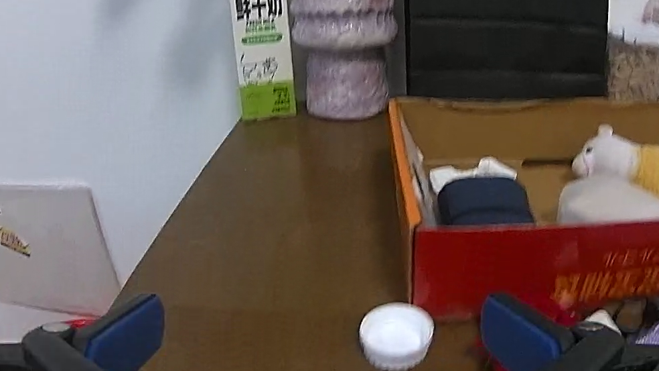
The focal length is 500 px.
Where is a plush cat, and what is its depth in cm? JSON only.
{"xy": [643, 164], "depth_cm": 35.5}
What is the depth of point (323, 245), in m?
0.386
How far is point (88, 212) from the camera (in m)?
0.893
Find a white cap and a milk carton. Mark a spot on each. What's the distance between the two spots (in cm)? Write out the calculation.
White cap: pixel (396, 339), depth ≈ 26.5 cm
Milk carton: pixel (262, 33), depth ≈ 61.6 cm
Difference in the image plane ≈ 29.3 cm
Depth difference = 61.6 - 26.5 = 35.1 cm
Straight-line distance = sqrt(difference in the image plane^2 + depth difference^2) = sqrt(29.3^2 + 35.1^2) = 45.7 cm
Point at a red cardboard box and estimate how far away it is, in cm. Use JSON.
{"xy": [597, 255], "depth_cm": 26.0}
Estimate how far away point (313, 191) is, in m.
0.470
